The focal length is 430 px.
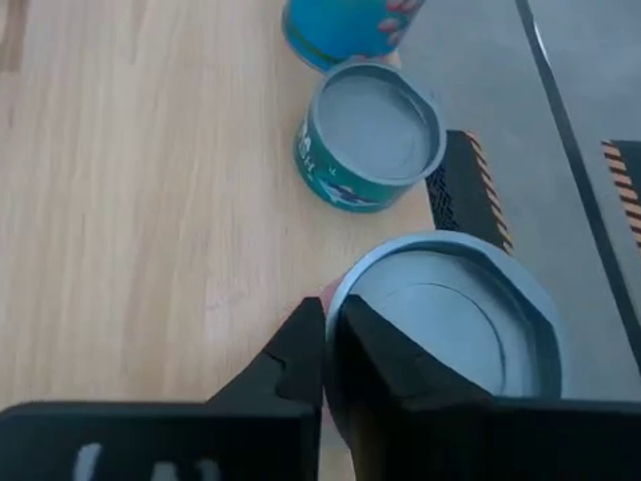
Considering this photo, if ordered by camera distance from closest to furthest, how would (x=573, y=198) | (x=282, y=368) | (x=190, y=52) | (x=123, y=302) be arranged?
(x=282, y=368) < (x=123, y=302) < (x=190, y=52) < (x=573, y=198)

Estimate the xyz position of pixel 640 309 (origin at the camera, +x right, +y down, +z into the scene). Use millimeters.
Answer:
(1053, 228, 1509)

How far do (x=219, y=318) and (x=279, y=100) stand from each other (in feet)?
0.373

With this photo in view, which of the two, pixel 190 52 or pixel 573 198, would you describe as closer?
pixel 190 52

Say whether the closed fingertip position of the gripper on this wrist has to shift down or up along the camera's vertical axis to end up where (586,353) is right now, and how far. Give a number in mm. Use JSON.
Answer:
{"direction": "down", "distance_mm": 326}

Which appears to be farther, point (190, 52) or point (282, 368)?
point (190, 52)

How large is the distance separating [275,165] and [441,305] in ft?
0.370

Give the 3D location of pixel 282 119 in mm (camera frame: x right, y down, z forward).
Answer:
(-19, -60, 216)

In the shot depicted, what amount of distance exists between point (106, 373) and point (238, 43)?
6.72 inches

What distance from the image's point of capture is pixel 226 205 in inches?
7.58

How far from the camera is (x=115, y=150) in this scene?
185mm

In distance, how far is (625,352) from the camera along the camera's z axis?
4.687 ft

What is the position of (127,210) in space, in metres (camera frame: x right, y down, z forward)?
(-0.082, -0.013, 0.178)

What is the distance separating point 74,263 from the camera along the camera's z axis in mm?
165

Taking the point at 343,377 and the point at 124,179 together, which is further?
the point at 124,179

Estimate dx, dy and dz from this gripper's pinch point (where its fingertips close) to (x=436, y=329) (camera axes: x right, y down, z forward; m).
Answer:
(0.030, 0.005, 0.014)

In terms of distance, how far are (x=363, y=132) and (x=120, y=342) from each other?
5.25 inches

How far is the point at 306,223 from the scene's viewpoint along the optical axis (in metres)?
0.202

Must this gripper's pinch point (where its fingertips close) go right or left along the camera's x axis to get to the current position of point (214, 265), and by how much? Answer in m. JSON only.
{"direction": "left", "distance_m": 0.047}

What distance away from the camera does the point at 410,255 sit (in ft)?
0.412

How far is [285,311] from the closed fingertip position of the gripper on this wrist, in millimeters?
78

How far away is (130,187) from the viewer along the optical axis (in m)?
0.182

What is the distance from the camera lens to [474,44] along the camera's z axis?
1.731 m

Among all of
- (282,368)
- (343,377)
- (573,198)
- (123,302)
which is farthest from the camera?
(573,198)

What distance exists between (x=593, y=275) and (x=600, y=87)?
0.865 m

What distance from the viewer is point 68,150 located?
17.8 centimetres

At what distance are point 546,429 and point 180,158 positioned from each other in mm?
184
